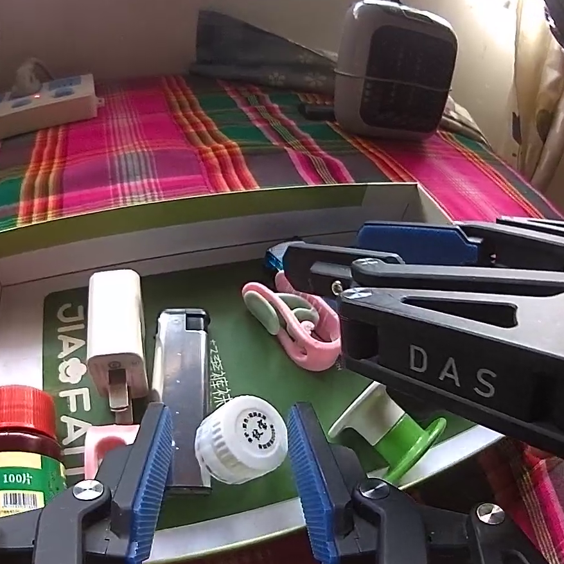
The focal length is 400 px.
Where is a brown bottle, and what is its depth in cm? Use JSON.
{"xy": [20, 454], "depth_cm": 10.3}
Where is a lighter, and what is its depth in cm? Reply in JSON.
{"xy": [183, 383], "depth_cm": 14.6}
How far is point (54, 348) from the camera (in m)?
0.16
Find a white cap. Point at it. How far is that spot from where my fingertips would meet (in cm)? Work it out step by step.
Where the fingertips would meet: at (225, 415), depth ≈ 13.1 cm
White cap: at (242, 439), depth ≈ 11.8 cm
Forward = object depth - fingertip depth = 11.8 - 13.1 = -1.3 cm
Right of the fingertips ≈ 0.5 cm
Down from the fingertips ≈ 0.5 cm
Distance = √(forward² + right² + down²) = √((-1.3)² + 0.5² + 0.5²) = 1.5 cm
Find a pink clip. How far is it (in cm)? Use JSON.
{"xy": [302, 326], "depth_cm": 15.8}
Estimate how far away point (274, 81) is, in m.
0.39
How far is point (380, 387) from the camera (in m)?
0.12
